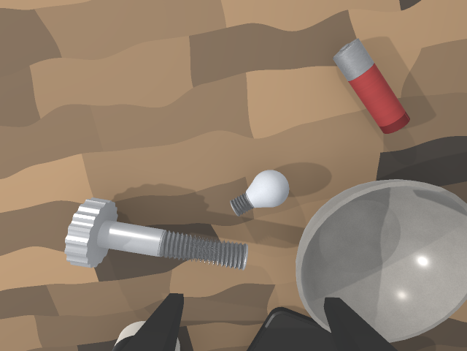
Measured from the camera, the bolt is 7.2 inches away.
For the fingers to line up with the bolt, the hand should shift 2.9 inches left.
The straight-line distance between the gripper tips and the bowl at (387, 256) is 6.5 inches.
